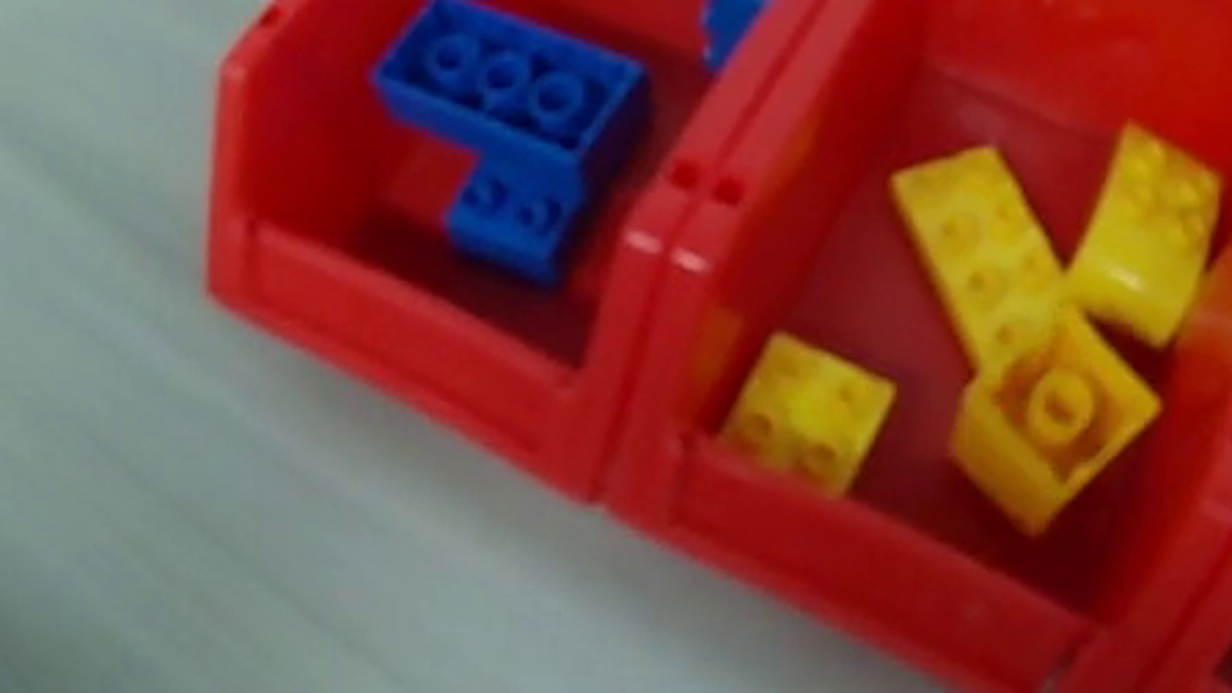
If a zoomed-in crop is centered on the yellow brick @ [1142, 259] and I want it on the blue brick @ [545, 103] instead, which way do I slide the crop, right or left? Left
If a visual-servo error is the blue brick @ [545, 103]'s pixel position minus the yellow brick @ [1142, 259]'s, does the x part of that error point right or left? Left
